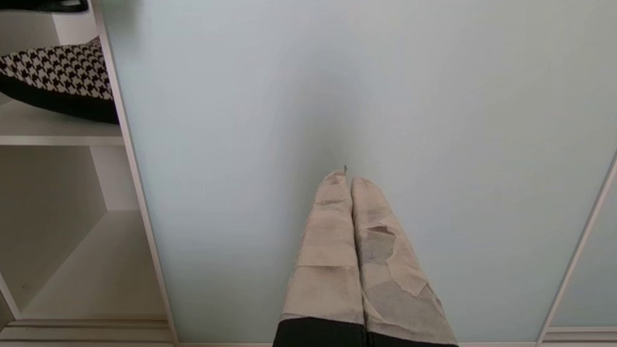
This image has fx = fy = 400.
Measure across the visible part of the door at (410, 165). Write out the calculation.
Actual size ≈ 75.0 cm
Edge pixels: (138, 165), (608, 165)
Size in the image = 608 - 138 = 470 px
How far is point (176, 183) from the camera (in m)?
0.654
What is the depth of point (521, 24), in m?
0.527
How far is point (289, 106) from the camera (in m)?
0.589
